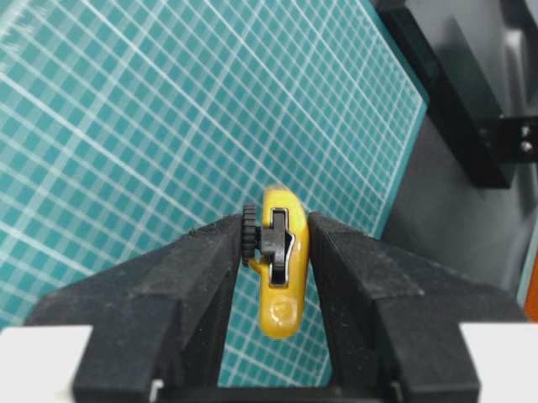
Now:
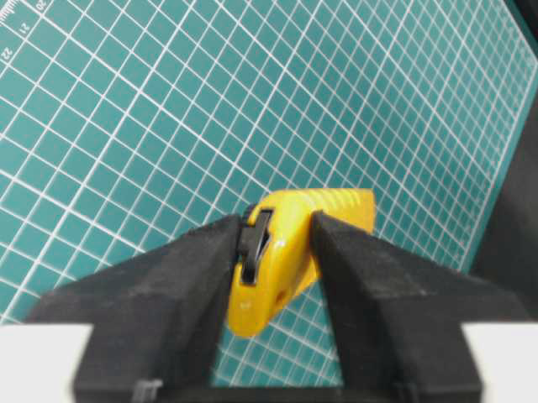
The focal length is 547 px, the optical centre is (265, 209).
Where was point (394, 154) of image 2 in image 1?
[298, 179]
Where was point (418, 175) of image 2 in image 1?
[319, 197]
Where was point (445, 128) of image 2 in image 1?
[342, 157]
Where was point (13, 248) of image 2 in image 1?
out of view
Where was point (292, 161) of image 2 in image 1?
[210, 187]
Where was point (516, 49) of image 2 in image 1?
[402, 89]
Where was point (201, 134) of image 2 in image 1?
[131, 166]
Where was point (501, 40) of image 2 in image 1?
[389, 82]
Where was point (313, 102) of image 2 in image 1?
[227, 137]
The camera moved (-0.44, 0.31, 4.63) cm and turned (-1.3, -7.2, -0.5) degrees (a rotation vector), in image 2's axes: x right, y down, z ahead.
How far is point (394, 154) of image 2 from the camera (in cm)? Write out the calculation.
In image 1: (298, 179)
Lens distortion: small
Corrected for the turn = (298, 179) rotated by (1.3, 7.2, 0.5) degrees = (368, 167)
Shift in x = 368 - 394 = -26 px
Pixels from centre = 368 - 265 = 103 px
Depth = (focal length * move right - pixels from centre * move ahead) / shift = (547 * (-0.44) - 103 * 4.63) / (-26) = (-240.68 - 476.89) / (-26) = -717.57 / (-26) = 27.6 cm
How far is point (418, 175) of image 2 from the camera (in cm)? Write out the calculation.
In image 1: (319, 197)
Lens distortion: small
Corrected for the turn = (319, 197) rotated by (1.3, 7.2, 0.5) degrees = (390, 185)
Shift in x = 390 - 418 = -28 px
Pixels from centre = 390 - 265 = 125 px
Depth = (focal length * move right - pixels from centre * move ahead) / shift = (547 * (-0.44) - 125 * 4.63) / (-28) = (-240.68 - 578.75) / (-28) = -819.43 / (-28) = 29.3 cm
